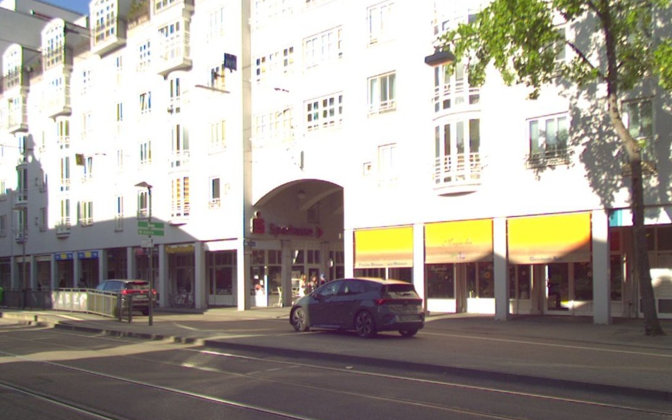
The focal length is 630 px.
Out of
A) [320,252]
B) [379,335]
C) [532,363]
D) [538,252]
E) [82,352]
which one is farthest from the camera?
[320,252]

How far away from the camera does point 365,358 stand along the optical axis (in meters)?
11.1

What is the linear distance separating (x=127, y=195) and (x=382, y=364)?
2939 centimetres

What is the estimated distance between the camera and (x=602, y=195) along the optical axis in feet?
63.2

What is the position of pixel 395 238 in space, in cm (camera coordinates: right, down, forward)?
(229, 111, 2426)

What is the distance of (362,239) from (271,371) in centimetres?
1482

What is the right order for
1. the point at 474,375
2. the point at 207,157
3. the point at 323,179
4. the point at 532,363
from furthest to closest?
the point at 207,157 → the point at 323,179 → the point at 532,363 → the point at 474,375

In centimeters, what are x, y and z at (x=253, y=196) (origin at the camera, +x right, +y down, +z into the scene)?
(-402, -60, 3060)

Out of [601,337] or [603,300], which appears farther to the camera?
[603,300]

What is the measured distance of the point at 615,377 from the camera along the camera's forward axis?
879 cm

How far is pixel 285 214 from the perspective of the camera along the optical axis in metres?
32.3

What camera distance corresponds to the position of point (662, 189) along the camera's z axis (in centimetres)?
1814

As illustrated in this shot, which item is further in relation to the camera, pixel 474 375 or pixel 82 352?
pixel 82 352

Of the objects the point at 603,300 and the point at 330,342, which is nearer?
the point at 330,342

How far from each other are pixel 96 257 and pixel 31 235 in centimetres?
926

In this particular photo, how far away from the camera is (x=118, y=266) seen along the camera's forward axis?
43.0 metres

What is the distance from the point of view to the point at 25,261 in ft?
151

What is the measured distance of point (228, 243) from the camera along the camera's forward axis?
33799 millimetres

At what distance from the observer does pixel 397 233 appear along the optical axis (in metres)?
24.2

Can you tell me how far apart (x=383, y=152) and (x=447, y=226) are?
415cm

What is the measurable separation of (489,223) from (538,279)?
11.6ft

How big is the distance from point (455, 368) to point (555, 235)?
38.3 ft

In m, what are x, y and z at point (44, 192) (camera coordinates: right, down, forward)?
(-20.53, -1.14, 44.28)
